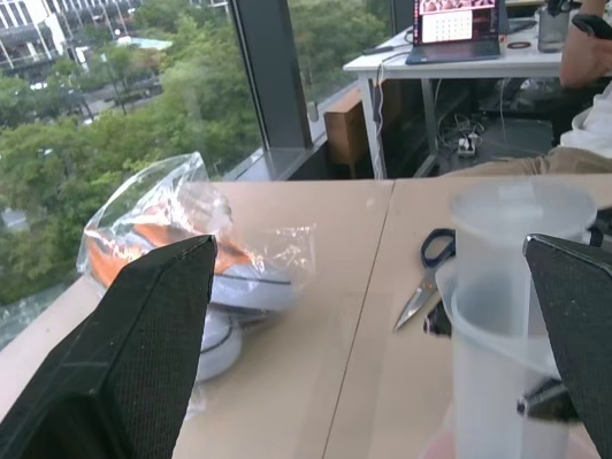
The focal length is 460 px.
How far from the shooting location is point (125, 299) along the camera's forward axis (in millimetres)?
71

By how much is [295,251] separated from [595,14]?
35.23 inches

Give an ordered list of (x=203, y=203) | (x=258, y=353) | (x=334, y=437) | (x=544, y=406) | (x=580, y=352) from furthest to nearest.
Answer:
(x=203, y=203), (x=258, y=353), (x=334, y=437), (x=544, y=406), (x=580, y=352)

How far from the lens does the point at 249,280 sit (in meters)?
0.419

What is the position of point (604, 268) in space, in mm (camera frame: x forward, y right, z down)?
(73, 50, 7)

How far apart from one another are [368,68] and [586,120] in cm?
69.3

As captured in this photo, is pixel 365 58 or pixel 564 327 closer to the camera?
pixel 564 327

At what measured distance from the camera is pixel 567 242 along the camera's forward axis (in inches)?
3.55

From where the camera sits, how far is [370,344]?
0.415m

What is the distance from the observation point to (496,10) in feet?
4.571

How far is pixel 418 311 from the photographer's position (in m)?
0.437

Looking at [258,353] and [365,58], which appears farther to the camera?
[365,58]

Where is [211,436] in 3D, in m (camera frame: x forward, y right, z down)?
(0.366, -0.075, 0.165)

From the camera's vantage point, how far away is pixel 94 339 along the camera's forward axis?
64 mm

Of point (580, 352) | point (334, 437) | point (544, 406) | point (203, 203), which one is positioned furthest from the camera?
point (203, 203)

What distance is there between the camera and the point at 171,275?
79mm

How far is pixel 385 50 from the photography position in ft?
5.117

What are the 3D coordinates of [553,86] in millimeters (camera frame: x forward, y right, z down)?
(1087, 615, -355)

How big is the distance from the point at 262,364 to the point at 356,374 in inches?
3.38

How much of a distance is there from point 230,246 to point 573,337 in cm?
37.0

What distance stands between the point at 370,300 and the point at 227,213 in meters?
0.184

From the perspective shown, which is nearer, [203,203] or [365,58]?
[203,203]

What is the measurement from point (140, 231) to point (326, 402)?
0.251 metres
